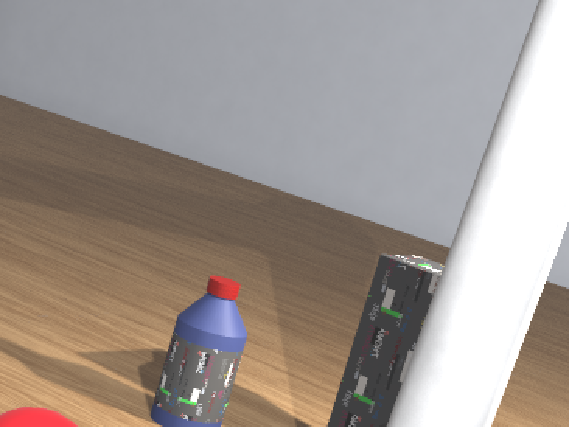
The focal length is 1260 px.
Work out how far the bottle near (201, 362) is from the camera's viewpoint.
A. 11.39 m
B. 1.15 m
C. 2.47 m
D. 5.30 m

B

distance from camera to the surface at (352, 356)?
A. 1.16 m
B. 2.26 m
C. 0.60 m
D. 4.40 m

A

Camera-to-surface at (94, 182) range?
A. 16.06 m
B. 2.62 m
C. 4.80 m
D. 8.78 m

B

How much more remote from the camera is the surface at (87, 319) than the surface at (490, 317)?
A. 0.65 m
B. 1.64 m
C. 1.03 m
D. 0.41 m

A

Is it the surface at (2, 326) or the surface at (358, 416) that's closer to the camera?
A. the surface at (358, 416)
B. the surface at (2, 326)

A

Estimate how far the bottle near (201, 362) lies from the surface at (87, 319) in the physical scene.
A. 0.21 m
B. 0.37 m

B

